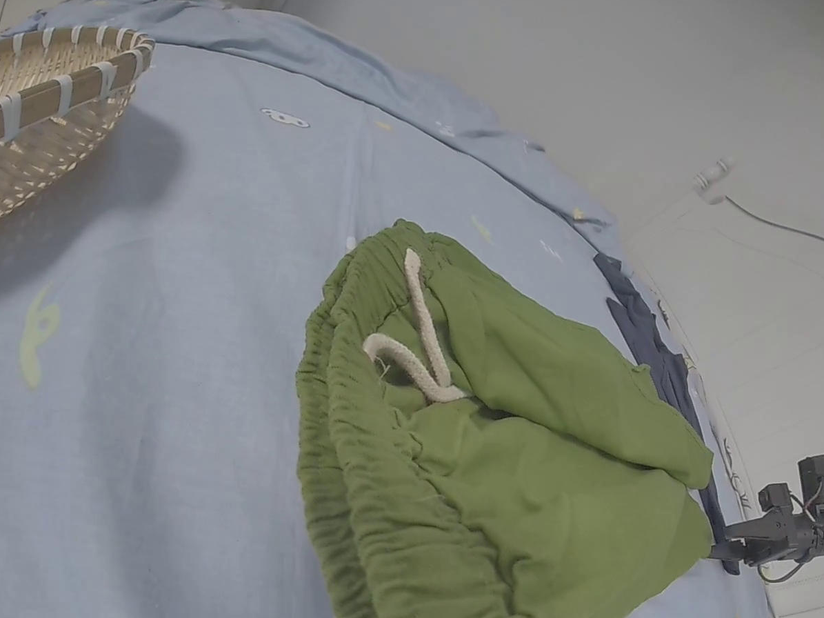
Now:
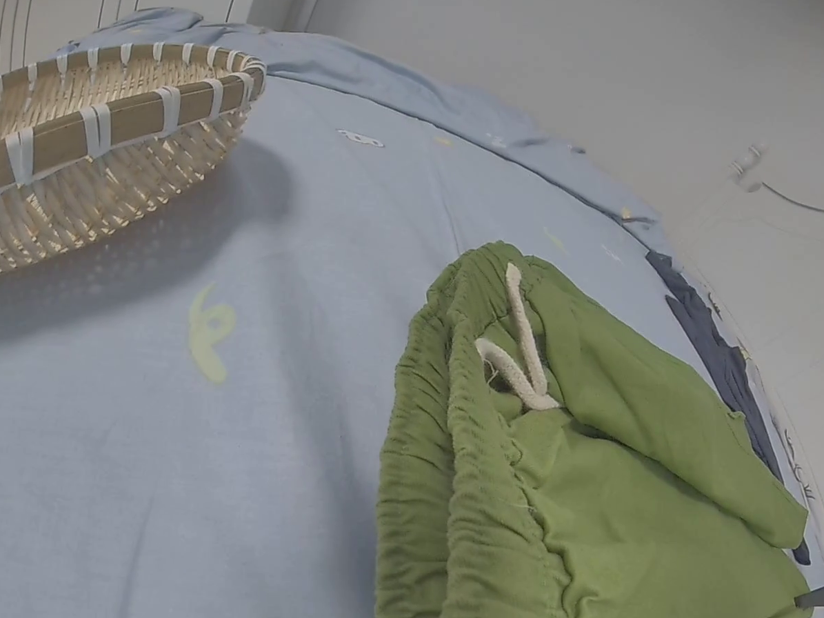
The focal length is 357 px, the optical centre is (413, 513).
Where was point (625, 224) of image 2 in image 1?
[576, 225]
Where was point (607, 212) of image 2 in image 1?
[557, 211]
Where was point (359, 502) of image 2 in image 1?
[149, 513]
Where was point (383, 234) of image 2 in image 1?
[261, 217]
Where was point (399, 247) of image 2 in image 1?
[275, 231]
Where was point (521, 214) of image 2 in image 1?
[448, 202]
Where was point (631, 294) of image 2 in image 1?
[563, 292]
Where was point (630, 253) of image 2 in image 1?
[574, 252]
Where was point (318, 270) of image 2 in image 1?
[170, 258]
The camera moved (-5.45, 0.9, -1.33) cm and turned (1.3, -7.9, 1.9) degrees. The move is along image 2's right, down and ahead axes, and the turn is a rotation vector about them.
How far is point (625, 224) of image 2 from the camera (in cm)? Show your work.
Match in image 1: (576, 225)
Lens distortion: too large to triangulate
Depth ≈ 61.0 cm
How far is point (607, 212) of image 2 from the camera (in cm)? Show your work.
Match in image 1: (557, 211)
Lens distortion: too large to triangulate
Depth ≈ 57.9 cm
